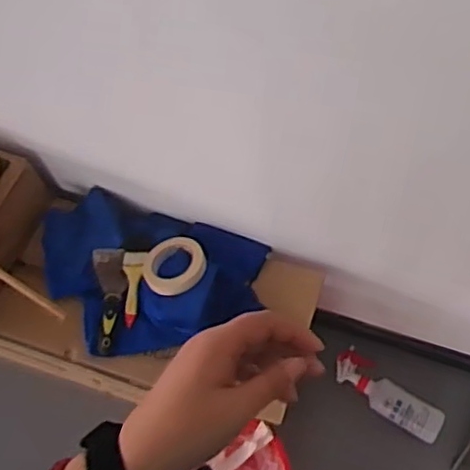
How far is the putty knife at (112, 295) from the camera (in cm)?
120.6
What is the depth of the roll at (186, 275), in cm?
121.2
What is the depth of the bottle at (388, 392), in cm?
143.0
